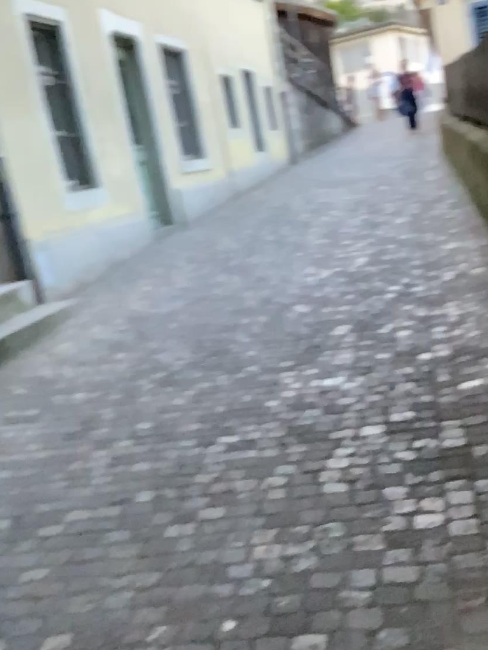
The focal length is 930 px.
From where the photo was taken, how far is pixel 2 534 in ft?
10.9

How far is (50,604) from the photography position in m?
2.76

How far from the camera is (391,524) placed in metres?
2.86

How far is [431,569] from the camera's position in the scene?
2.56 metres

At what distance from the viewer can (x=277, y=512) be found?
310 cm

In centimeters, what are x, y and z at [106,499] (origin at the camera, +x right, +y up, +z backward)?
(-51, -65, -347)

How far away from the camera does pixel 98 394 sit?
4.82 meters

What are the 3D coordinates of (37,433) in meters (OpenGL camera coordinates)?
(-0.96, -0.51, -4.37)

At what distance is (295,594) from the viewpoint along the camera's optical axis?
257cm

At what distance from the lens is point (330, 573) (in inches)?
104

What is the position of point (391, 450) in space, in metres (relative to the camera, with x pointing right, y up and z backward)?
(0.55, -0.47, -3.41)

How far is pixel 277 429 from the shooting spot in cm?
385
